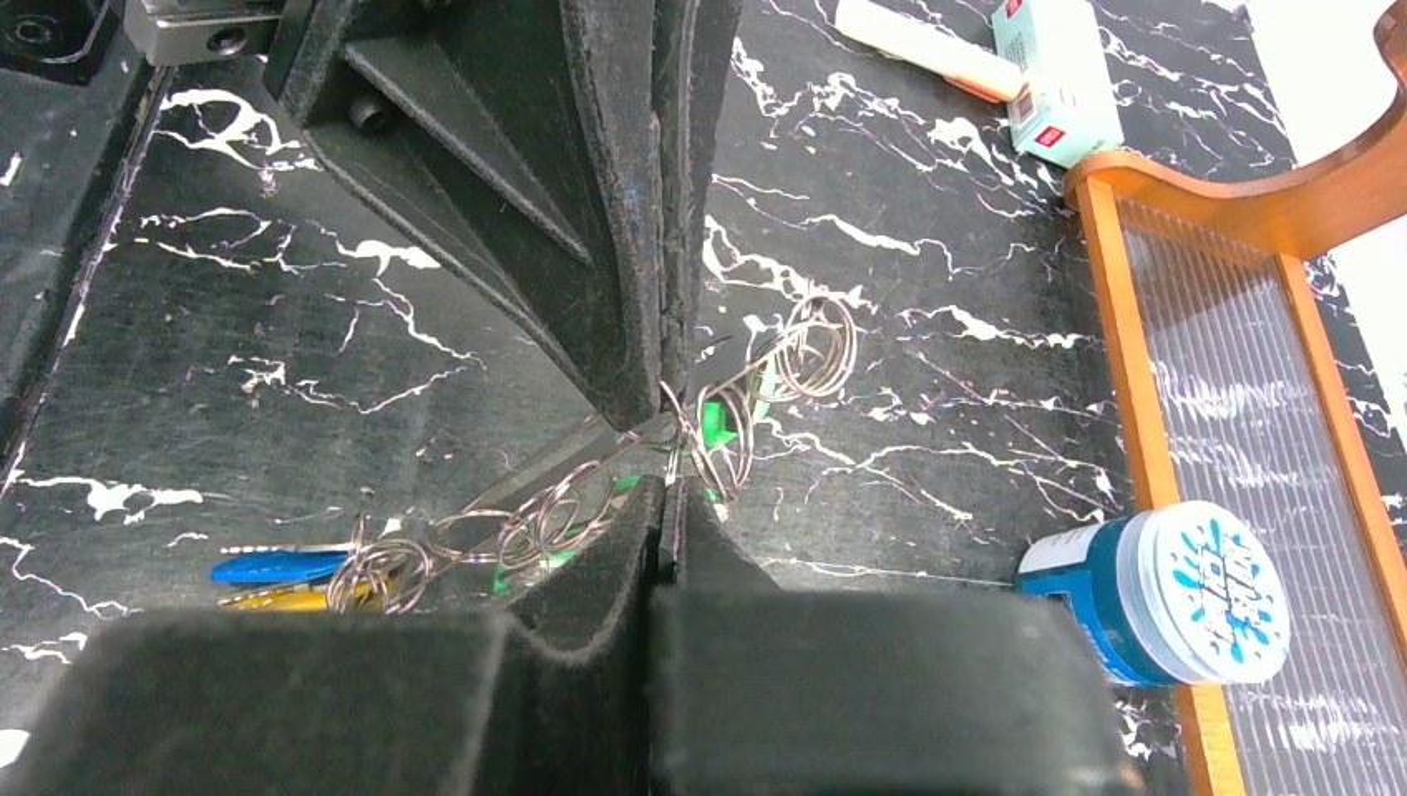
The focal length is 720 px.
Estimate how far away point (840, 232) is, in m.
0.342
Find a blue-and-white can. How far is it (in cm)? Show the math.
Pixel: (1165, 579)
Opposite edges: (1133, 516), (1173, 684)
Apparent size = sqrt((1173 - 1133)^2 + (684 - 516)^2) = 173 px
Physical size ≈ 6.0 cm
Depth = focal length * physical size / apparent size = 720 * 6.0 / 173 = 25.0 cm
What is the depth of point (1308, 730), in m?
0.334
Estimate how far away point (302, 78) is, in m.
0.113
